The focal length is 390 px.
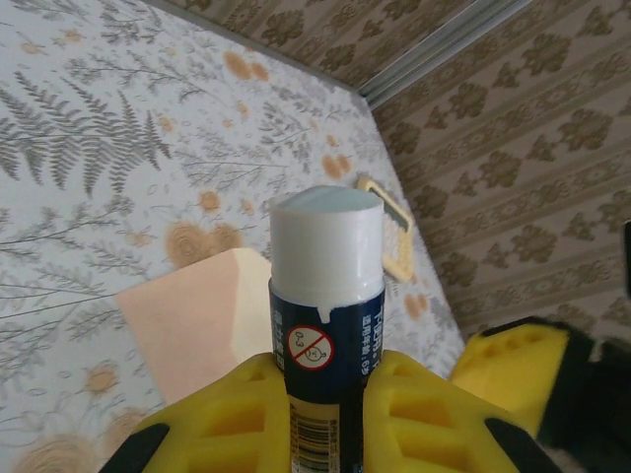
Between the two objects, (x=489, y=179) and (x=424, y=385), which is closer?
(x=424, y=385)

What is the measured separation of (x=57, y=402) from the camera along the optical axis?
0.714 ft

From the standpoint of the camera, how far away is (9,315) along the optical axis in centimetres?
21.6

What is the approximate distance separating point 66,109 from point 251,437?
317 millimetres

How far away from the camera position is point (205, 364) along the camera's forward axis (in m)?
0.293

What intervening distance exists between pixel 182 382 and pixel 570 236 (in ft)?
2.027

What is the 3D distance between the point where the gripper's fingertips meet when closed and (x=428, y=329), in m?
0.534

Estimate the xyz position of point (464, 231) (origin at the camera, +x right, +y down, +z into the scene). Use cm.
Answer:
(27.2, -1.1, 71.5)

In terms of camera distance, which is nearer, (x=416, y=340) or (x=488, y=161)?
(x=416, y=340)

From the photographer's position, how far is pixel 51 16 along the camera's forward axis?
12.12 inches

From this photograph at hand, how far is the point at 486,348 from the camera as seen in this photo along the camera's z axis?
7.32 inches

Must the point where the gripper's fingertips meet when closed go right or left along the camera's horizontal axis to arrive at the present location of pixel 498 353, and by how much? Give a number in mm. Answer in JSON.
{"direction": "right", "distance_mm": 83}

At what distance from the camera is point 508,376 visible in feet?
0.580

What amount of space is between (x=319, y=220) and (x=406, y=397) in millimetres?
37

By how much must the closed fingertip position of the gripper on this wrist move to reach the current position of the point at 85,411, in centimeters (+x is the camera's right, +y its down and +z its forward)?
(-14.1, 6.9, 13.2)

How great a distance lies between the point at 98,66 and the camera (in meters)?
0.322

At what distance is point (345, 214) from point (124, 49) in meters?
0.377

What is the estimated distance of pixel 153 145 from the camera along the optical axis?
33.5 centimetres

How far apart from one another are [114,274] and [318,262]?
0.809 feet

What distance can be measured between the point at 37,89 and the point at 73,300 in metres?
0.160

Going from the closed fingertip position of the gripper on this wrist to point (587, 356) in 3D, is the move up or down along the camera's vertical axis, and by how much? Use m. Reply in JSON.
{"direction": "down", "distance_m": 0.023}

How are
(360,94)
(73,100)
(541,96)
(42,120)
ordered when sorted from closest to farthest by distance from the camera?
(42,120) < (73,100) < (541,96) < (360,94)

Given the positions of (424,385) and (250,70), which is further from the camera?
(250,70)

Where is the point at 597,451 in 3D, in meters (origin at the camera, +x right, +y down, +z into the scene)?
(0.128, 0.099, 0.175)

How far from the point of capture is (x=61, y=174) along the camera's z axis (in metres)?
0.267

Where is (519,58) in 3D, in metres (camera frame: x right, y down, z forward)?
(0.340, -0.304, 0.646)

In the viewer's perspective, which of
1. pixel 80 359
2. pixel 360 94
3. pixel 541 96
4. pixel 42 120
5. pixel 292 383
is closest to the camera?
pixel 292 383
